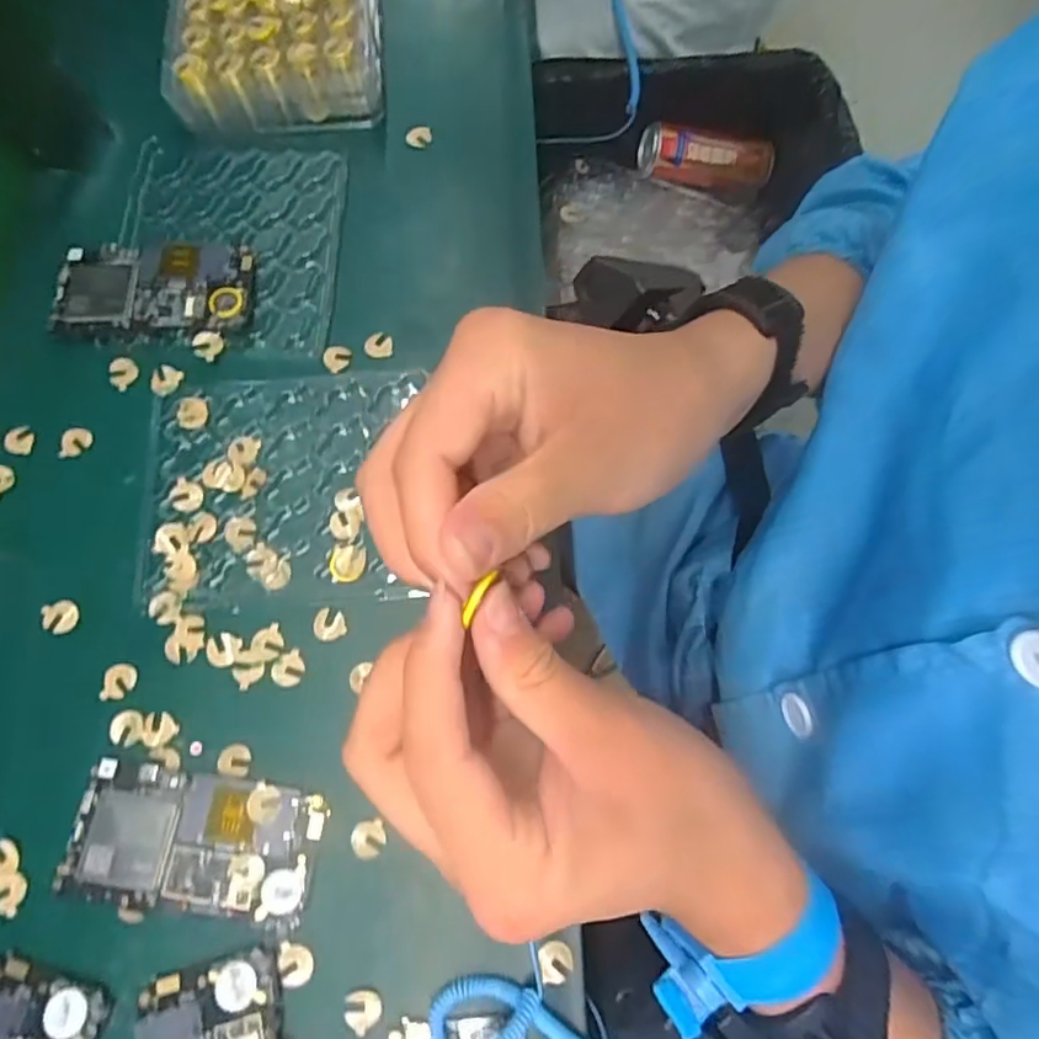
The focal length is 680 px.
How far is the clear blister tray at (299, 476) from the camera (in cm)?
41.3
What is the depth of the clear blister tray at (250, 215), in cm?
45.6
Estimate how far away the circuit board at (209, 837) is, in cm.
35.3
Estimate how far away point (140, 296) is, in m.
0.440
